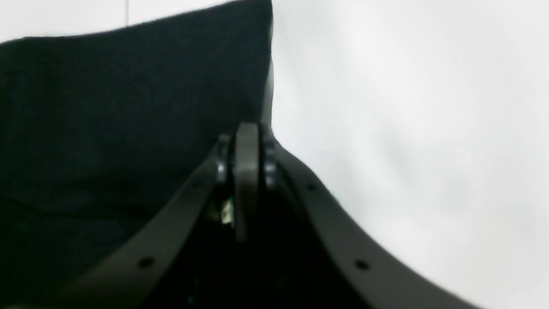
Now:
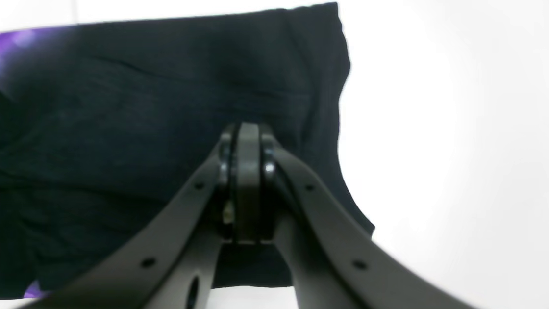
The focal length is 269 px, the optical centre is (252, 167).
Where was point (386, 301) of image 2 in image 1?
on the gripper
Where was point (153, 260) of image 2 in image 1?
on the gripper
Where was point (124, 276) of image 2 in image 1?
on the gripper
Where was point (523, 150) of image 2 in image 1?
out of view
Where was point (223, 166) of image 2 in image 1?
on the gripper
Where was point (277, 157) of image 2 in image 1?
on the gripper
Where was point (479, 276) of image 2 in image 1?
out of view
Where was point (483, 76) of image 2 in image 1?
out of view
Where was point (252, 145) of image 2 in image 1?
on the gripper
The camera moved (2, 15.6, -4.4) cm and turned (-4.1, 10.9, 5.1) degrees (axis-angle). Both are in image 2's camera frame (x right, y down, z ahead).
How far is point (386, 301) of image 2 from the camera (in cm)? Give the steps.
In image 1: it moves with the camera, so can't triangulate
Estimated depth ≈ 4.8 cm
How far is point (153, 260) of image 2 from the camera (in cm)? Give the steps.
In image 1: it moves with the camera, so can't triangulate
Estimated depth ≈ 5.9 cm
